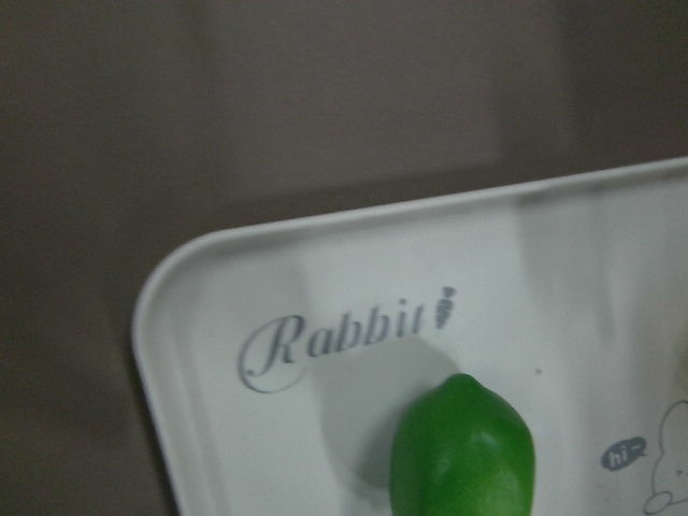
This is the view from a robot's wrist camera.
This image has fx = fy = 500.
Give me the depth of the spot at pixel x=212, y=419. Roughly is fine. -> Roughly 18 cm from the viewpoint.
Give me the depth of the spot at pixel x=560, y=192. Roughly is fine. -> Roughly 20 cm from the viewpoint.
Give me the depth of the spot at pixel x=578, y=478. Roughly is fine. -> Roughly 24 cm from the viewpoint.
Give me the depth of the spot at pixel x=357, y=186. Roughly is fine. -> Roughly 18 cm from the viewpoint.
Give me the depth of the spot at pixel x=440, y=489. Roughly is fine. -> Roughly 16 cm from the viewpoint.
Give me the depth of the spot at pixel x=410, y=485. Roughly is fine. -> Roughly 17 cm from the viewpoint.
